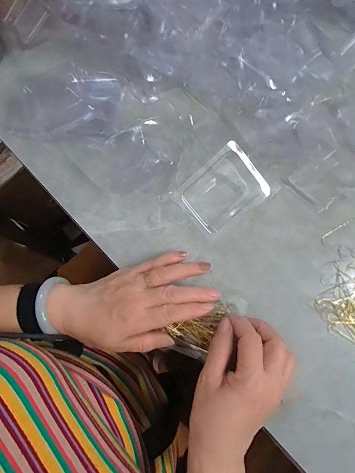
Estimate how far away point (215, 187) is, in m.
0.345
